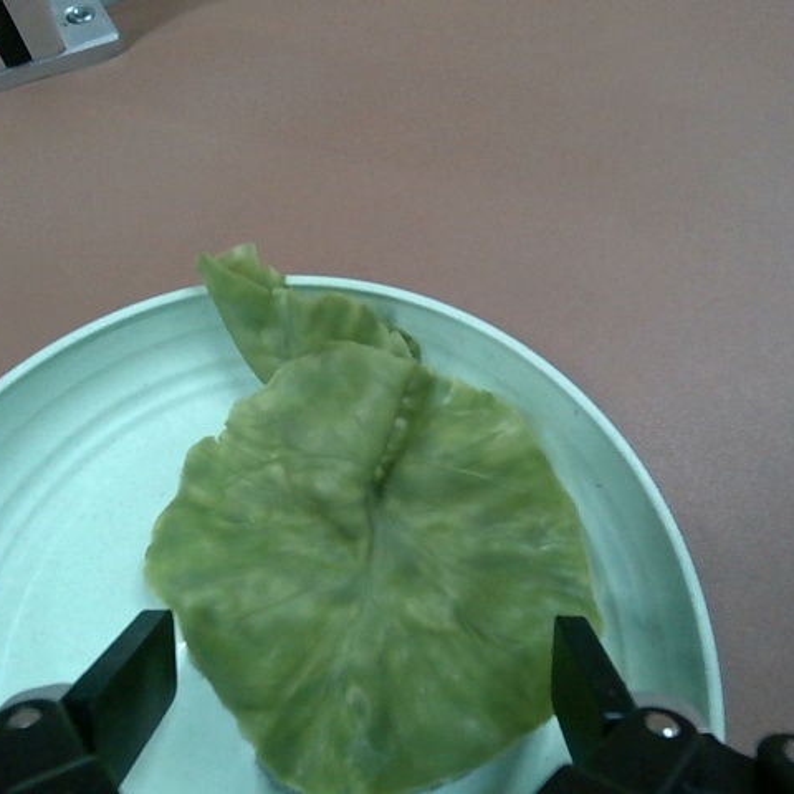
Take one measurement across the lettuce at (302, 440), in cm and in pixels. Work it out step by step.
Actual size ≈ 14.5 cm
Edges: (202, 267), (487, 759)
Size in pixels = √((487 - 202)² + (759 - 267)²) = 569 px
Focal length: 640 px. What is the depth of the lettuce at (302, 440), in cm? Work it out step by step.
Depth = focal length · actual size / size in pixels = 640 · 14.5 / 569 = 16.3 cm
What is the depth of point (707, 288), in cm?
22.5
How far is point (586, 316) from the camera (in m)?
0.22
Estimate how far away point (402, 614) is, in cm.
16.4
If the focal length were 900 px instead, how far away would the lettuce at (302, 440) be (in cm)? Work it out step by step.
Depth = focal length · actual size / size in pixels = 900 · 14.5 / 569 = 22.9 cm
